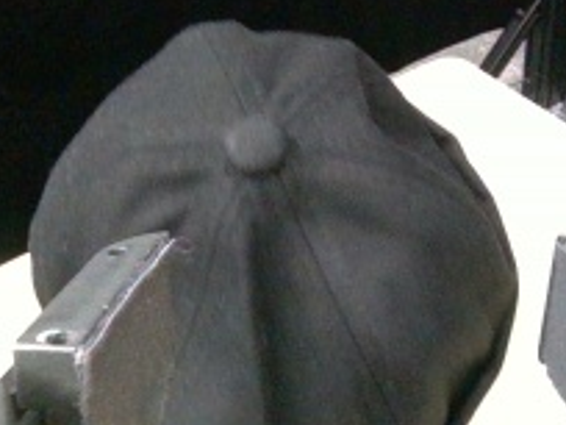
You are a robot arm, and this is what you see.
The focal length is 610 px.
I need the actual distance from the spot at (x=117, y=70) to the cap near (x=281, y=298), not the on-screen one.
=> Around 103.9cm.
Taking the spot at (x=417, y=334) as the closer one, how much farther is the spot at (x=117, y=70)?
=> The spot at (x=117, y=70) is 94.9cm farther back.
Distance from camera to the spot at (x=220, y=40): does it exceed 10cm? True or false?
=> true
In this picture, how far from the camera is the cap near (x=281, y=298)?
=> I'd say 16.3cm.
